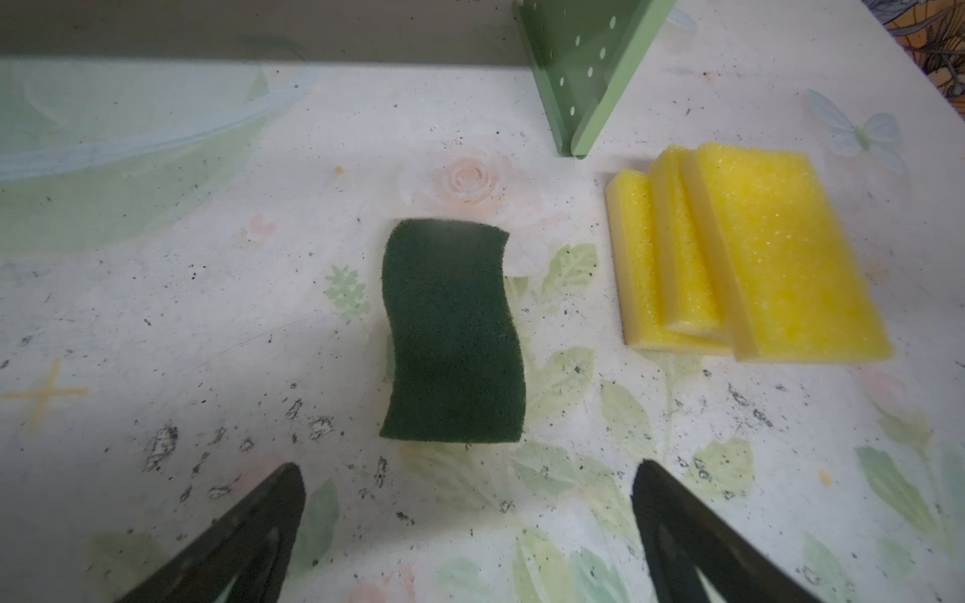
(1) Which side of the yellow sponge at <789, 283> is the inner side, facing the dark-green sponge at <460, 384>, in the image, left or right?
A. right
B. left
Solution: B
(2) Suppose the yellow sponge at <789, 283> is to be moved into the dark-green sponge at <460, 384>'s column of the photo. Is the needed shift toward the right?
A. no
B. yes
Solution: A
